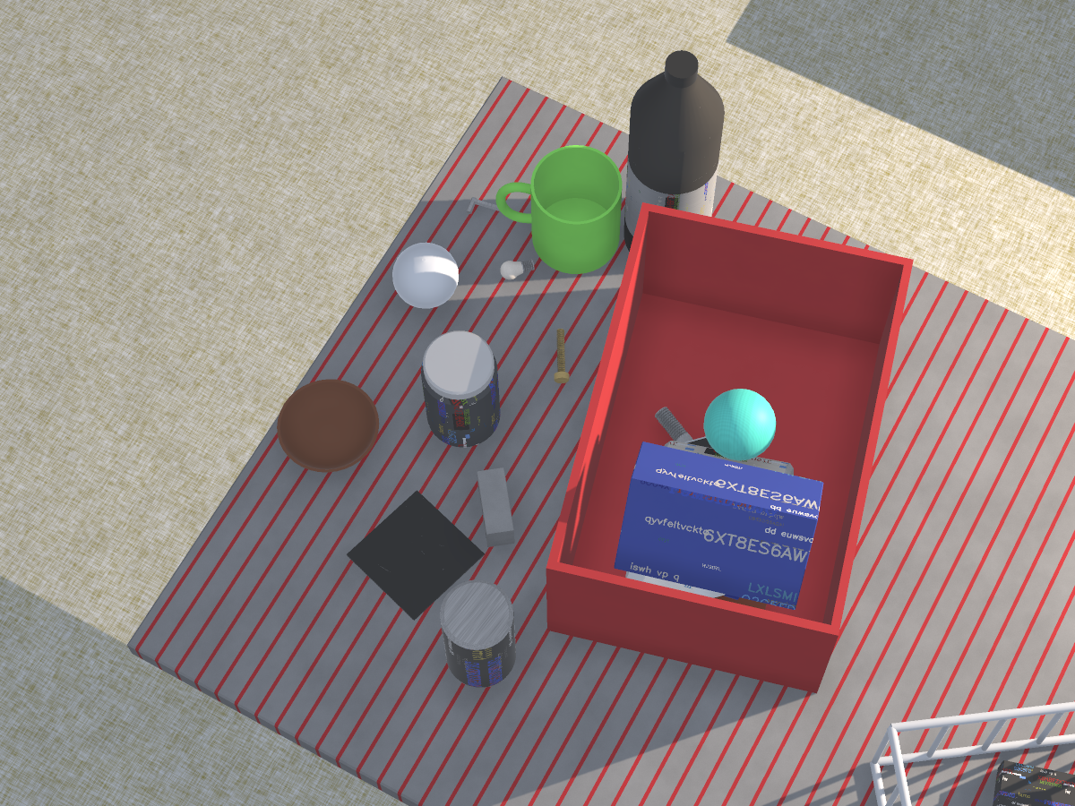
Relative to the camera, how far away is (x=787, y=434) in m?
2.09

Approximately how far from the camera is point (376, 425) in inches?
81.76

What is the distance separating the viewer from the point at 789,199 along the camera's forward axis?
2949 mm

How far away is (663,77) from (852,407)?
15.75 inches

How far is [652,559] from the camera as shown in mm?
1894

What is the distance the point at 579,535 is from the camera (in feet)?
6.68

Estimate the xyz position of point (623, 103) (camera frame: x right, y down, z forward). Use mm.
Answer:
(123, -427, 3017)

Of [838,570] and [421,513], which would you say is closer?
[838,570]

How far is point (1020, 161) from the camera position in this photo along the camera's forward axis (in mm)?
2970

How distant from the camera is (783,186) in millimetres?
2957

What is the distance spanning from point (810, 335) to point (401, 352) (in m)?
0.41

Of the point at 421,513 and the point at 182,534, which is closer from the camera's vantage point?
the point at 421,513

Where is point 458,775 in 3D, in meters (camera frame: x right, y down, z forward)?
(-0.073, 0.343, 1.952)

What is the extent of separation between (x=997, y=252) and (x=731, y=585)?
117.7 centimetres

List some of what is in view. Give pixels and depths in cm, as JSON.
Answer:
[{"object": "block", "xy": [495, 507], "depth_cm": 202.4}, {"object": "bolt", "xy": [561, 359], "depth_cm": 211.8}]

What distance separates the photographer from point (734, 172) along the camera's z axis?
2.97m

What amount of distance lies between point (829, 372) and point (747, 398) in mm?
205

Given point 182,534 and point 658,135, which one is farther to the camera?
point 182,534
